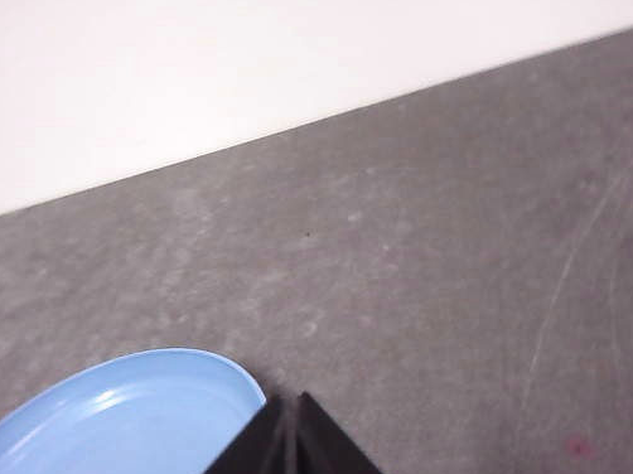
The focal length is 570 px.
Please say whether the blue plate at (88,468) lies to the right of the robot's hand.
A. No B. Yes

A

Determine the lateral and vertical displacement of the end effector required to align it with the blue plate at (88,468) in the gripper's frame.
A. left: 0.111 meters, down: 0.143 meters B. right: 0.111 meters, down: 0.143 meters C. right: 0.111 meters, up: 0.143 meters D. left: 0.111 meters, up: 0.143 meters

A

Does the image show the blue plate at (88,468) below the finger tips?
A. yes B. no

A

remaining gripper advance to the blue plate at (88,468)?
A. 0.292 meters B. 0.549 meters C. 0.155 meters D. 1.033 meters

C

